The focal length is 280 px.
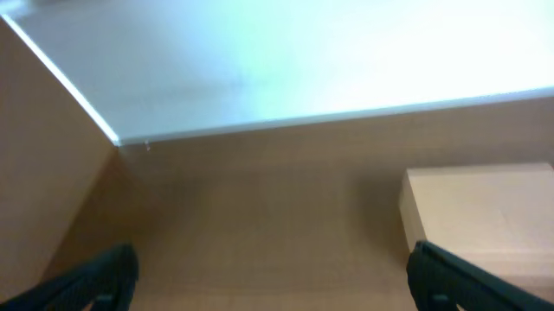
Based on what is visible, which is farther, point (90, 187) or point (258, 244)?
point (90, 187)

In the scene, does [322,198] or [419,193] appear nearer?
[419,193]

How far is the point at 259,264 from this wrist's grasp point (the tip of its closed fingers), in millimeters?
428

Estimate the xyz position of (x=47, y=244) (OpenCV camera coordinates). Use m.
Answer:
(-0.482, 0.185, 0.581)

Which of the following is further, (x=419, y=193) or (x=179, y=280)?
(x=179, y=280)

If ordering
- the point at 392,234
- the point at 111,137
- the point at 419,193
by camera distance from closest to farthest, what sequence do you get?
1. the point at 419,193
2. the point at 392,234
3. the point at 111,137

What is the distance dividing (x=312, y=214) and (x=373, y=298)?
0.174 metres

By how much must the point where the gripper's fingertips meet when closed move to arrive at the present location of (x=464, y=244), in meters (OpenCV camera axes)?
(0.240, 0.080, 0.261)

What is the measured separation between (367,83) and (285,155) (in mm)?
253

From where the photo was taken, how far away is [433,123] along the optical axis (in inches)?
24.95

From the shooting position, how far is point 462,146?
22.83 inches

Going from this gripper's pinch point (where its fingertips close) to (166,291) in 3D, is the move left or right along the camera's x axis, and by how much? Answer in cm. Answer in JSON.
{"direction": "left", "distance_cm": 19.4}

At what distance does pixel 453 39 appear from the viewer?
1.845 feet

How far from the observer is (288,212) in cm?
55.0

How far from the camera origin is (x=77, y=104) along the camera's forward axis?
2.328 feet

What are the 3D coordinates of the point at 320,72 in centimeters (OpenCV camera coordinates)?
(9.6, -18.9, 62.9)

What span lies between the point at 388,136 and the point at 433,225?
0.289 metres

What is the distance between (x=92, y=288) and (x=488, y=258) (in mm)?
422

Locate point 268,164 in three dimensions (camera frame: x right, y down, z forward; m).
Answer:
(-0.021, 0.018, 0.642)

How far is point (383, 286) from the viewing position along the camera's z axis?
43.5 cm

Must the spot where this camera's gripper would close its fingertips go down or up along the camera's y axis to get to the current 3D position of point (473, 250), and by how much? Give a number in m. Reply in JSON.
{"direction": "down", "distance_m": 0.085}

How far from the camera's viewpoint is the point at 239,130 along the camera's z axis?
73.7cm

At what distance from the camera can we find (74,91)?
68.5 centimetres

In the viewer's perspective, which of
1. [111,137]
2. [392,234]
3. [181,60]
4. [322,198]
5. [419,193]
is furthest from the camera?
[111,137]

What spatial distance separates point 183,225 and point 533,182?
0.592 meters

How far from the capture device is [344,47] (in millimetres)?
585

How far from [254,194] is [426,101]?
470 mm
